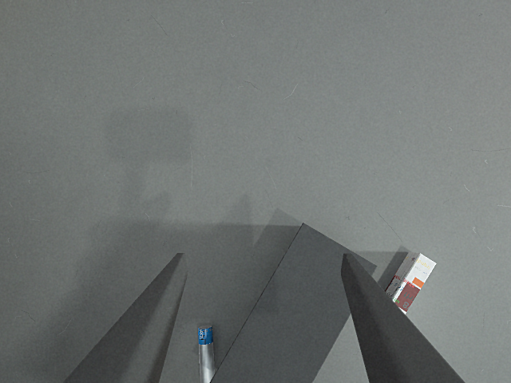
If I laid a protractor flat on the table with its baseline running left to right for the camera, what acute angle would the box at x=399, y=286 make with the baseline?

approx. 56°

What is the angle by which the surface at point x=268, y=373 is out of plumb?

approx. 90°

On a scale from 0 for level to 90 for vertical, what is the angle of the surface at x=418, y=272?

approx. 0°

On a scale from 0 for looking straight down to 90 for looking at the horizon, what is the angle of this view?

approx. 12°

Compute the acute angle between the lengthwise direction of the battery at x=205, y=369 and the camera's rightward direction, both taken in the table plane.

approx. 86°

